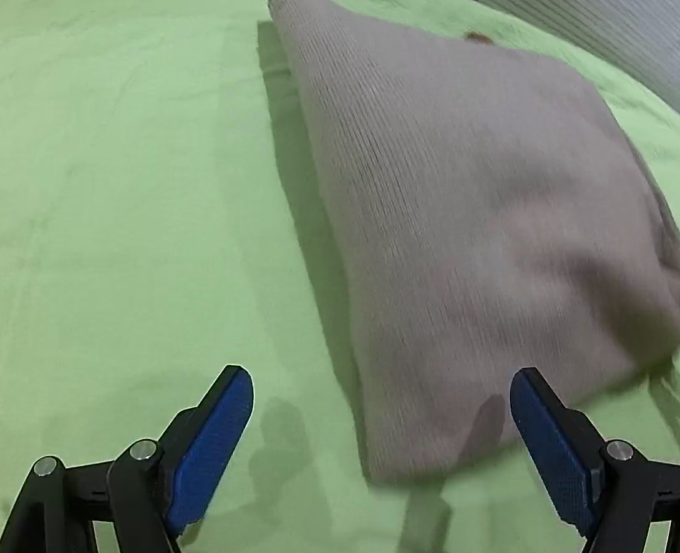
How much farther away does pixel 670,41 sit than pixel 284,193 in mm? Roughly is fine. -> The distance from the camera to pixel 670,41 minus the distance to pixel 284,193 comes out to 170 mm.
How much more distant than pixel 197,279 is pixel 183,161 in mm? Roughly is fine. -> Along the viewing axis, pixel 183,161 lies beyond pixel 197,279 by 24 mm.
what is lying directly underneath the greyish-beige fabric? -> a light green sheet is spread out under it.
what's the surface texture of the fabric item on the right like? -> it has a fine ribbed texture with thin lines running along it.
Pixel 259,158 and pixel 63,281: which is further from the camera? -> Comparing pixel 259,158 with pixel 63,281, the object at greater depth is pixel 259,158.
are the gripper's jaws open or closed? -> open
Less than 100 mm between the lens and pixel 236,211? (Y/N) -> N
